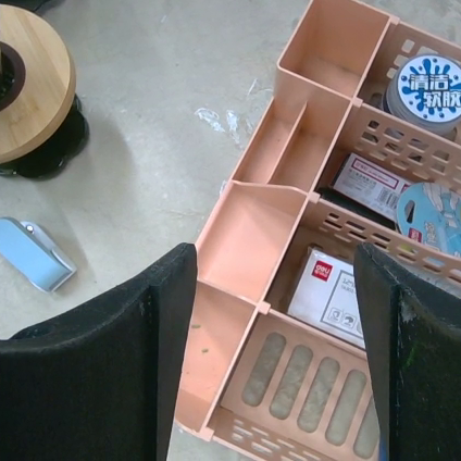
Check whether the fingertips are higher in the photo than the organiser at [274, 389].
Yes.
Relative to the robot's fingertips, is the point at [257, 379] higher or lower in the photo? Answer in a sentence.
The point at [257, 379] is lower in the photo.
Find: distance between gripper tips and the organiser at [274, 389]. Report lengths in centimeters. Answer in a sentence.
Measured from the fingertips, the organiser at [274, 389] is 23 centimeters away.
